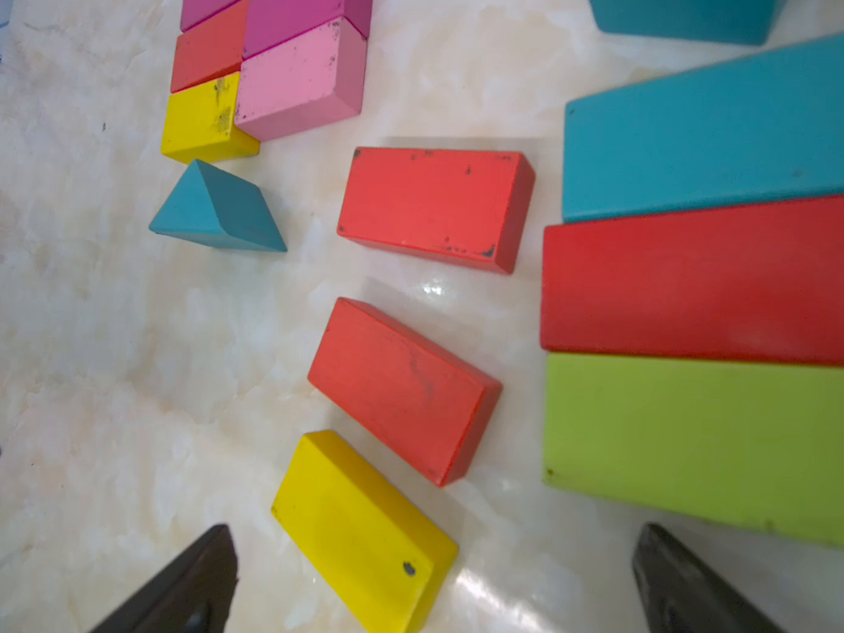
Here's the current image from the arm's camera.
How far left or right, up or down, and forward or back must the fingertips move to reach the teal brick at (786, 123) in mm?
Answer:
Right: 70 millimetres, up: 84 millimetres and forward: 28 millimetres.
